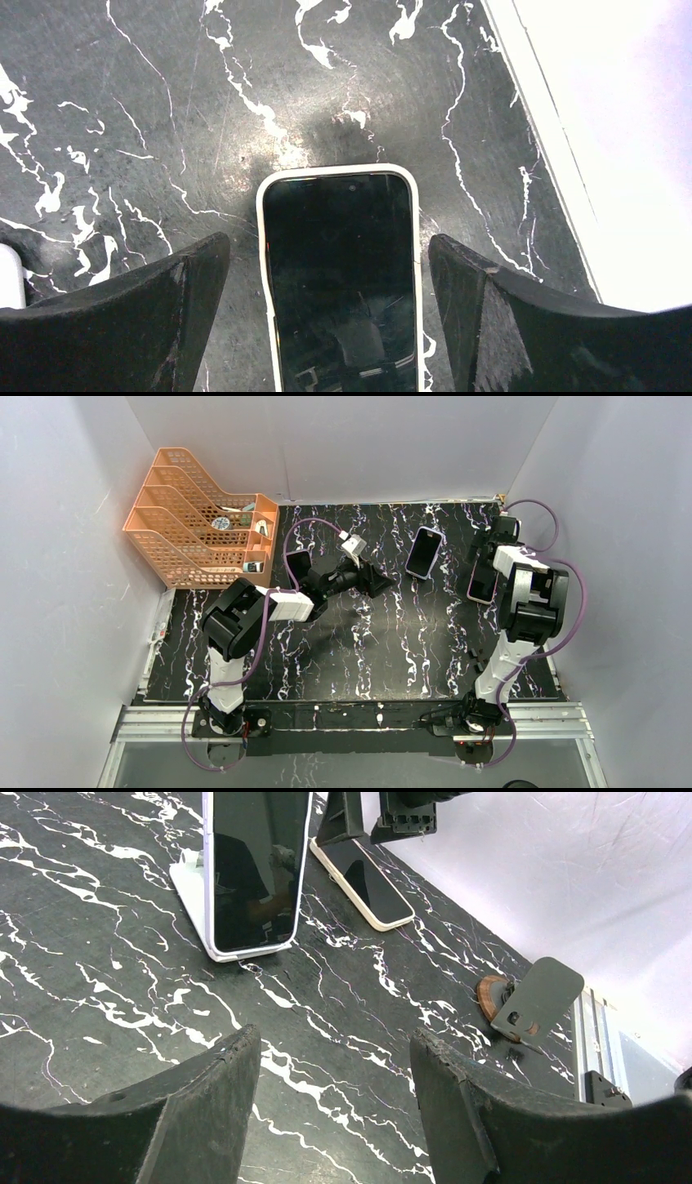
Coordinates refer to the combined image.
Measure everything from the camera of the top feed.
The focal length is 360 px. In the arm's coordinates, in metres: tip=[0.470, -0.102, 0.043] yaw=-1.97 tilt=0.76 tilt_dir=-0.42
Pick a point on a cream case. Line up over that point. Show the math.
Cream case: at (339, 269)
Where the gripper would land: (328, 230)
Offset right in the picture: about 0.005 m
Offset up in the picture: about -0.020 m
Picture right, in the arm's axes = (cos(yaw), sin(yaw)) = (cos(-1.97), sin(-1.97)) = (-0.389, -0.921)
Picture up, in the arm's axes = (-sin(yaw), cos(yaw)) = (0.921, -0.389)
Move = offset right * picture right + offset up * picture up = 0.005 * (-0.389, -0.921) + (-0.020) * (0.921, -0.389) = (-0.020, 0.003) m
Goal = tip + move = (0.470, -0.102) + (-0.020, 0.003) = (0.450, -0.099) m
Distance to move = sqrt((-0.020)^2 + 0.003^2) = 0.02022 m
Lined up before moving (within 0.02 m)? 0.02022 >= 0.02, so no
